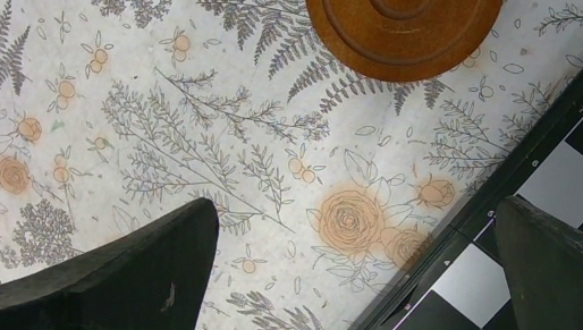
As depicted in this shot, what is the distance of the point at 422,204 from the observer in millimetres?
285

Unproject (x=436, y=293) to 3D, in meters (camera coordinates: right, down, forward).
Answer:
(0.082, 0.072, 0.271)

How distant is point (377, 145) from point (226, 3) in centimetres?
12.6

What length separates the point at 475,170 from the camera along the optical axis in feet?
0.887

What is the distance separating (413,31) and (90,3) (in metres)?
0.213

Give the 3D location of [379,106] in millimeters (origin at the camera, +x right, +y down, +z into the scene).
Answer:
(52, -35, 283)

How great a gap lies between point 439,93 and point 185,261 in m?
0.191

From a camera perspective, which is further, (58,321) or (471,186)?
(471,186)

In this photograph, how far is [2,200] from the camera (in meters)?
0.393

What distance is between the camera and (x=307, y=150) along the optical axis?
0.303 meters

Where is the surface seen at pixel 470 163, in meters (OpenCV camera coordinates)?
(0.102, -0.001, 0.271)

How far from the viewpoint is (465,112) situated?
26.6cm

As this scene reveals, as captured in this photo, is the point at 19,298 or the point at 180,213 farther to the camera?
the point at 180,213

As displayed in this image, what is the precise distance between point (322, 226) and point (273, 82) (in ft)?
0.309

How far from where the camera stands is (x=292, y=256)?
0.321 metres

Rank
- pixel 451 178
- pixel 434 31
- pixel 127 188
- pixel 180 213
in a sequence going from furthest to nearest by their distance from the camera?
pixel 127 188 > pixel 451 178 > pixel 434 31 > pixel 180 213

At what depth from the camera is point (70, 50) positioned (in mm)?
347

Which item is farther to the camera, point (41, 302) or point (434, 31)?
point (434, 31)

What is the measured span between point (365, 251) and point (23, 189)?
0.255 meters

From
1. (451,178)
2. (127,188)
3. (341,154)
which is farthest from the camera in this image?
(127,188)

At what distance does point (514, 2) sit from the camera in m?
0.246

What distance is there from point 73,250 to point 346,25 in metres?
0.258

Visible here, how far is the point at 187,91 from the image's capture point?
1.061ft
